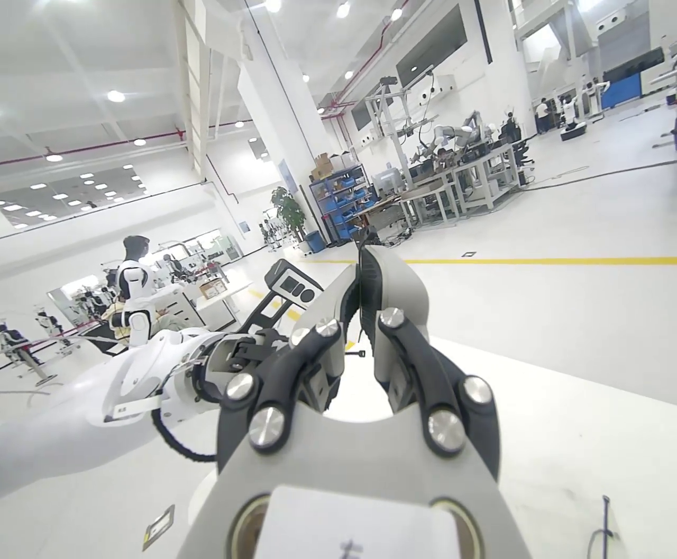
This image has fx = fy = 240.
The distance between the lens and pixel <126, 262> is 7.5 ft.
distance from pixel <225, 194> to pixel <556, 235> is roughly 25.3 ft
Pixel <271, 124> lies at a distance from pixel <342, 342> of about 19.3 ft.
